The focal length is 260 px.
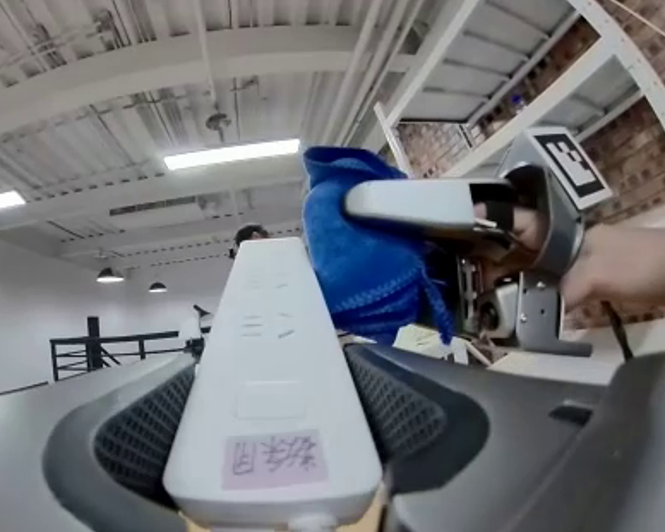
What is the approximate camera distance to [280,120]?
231.5 cm

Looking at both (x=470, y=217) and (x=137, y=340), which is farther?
(x=137, y=340)

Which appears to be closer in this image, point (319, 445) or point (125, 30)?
point (319, 445)

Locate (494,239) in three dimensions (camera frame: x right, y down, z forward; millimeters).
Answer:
(93, -12, 144)

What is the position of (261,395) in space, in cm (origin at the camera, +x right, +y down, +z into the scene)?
(-2.3, 4.7, 8.7)

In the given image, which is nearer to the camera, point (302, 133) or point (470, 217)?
point (470, 217)

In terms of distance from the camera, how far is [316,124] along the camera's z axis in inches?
99.30

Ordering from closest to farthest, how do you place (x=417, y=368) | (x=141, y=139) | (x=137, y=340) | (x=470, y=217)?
1. (x=417, y=368)
2. (x=470, y=217)
3. (x=141, y=139)
4. (x=137, y=340)

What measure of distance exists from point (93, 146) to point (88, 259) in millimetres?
2822

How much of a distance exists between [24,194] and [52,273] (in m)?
1.582

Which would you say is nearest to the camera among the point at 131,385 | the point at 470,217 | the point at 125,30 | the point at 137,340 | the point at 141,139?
the point at 131,385

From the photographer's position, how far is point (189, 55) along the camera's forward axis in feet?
3.631

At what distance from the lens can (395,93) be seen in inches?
79.15

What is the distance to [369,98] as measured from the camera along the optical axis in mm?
2054

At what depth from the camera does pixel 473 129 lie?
4.693 ft

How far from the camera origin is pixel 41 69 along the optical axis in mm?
728

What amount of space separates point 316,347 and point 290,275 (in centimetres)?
4.9

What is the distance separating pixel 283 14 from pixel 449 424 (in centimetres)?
212.6

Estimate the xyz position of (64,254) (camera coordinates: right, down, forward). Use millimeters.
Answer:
(-4350, -3, 2842)

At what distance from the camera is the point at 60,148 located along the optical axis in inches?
57.02

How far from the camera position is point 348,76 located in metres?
1.659

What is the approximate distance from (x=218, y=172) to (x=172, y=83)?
1.472 meters
